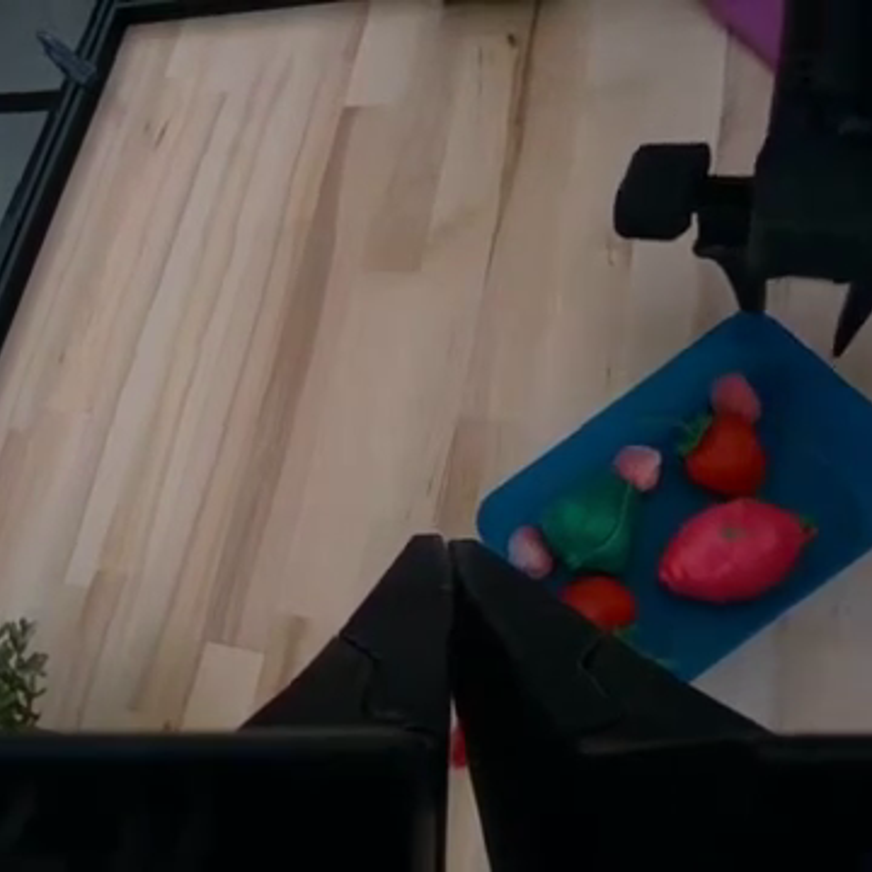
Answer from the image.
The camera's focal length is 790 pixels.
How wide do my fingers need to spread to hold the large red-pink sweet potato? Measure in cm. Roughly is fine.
5cm

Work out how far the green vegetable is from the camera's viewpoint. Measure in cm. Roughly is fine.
41cm

